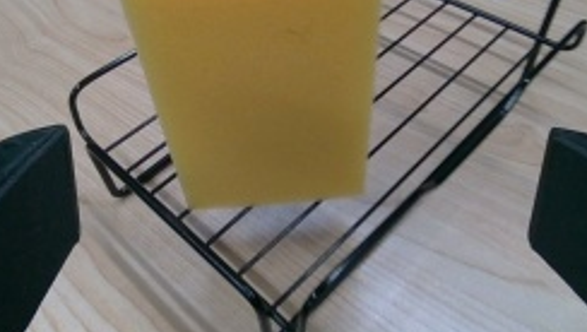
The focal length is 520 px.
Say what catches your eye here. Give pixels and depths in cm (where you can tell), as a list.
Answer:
- yellow sponge (258, 46): 14.4 cm
- black wire rack (460, 73)

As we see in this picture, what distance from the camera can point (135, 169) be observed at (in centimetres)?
26.6

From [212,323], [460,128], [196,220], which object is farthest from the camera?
[460,128]

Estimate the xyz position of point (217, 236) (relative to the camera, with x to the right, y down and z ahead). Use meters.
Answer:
(-0.032, 0.030, 0.222)

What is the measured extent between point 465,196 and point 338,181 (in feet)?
0.268

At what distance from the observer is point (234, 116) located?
0.539 feet

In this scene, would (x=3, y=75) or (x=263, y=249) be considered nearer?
(x=263, y=249)

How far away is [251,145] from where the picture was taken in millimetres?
176

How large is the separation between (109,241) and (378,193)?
0.128 m

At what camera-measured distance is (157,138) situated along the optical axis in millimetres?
279

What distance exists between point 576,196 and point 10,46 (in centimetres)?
35.7

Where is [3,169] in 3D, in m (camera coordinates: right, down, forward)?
(-0.043, 0.001, 0.075)

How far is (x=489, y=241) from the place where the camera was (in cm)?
23.2

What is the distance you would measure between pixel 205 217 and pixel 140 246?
0.032 meters

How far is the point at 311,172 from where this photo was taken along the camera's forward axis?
7.42 inches

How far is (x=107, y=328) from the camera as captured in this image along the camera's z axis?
21.5 cm

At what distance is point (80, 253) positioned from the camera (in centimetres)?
23.8

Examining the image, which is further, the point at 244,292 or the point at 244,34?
the point at 244,292
